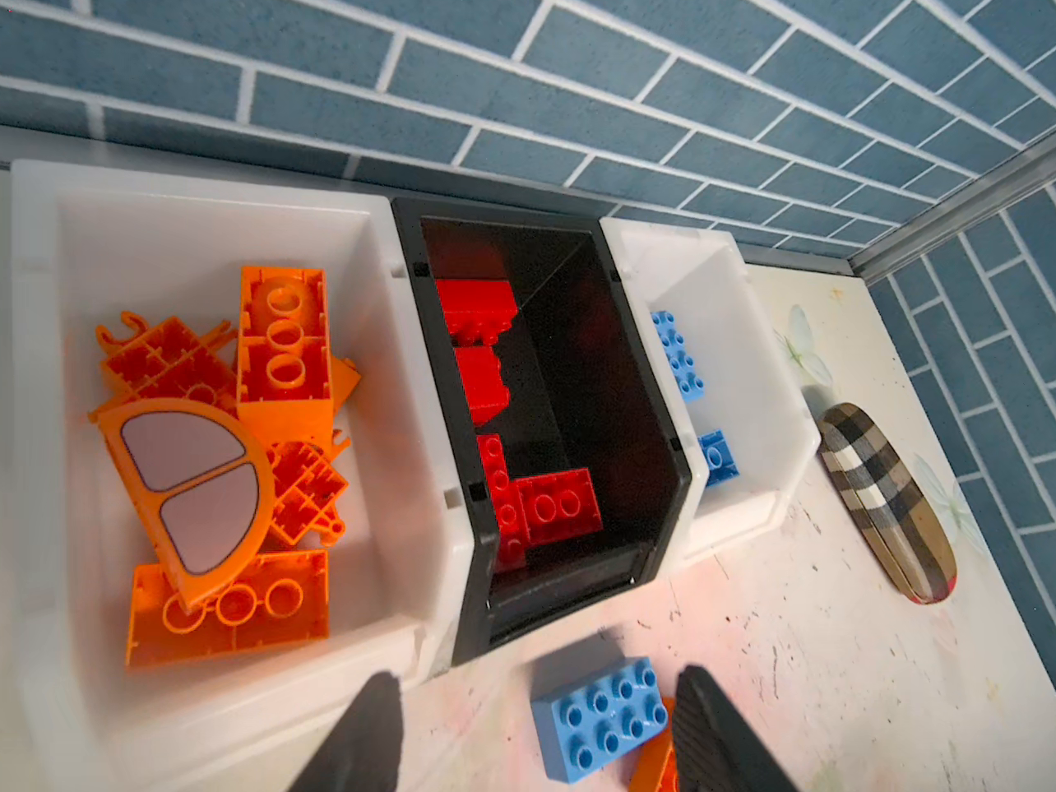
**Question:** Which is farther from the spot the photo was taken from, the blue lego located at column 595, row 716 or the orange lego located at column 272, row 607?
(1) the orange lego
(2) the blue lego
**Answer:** 2

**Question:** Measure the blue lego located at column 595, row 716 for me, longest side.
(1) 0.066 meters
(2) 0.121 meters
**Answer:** 1

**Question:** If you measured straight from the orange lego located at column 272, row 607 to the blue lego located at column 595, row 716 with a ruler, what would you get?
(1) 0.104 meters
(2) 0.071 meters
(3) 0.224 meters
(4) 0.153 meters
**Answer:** 4

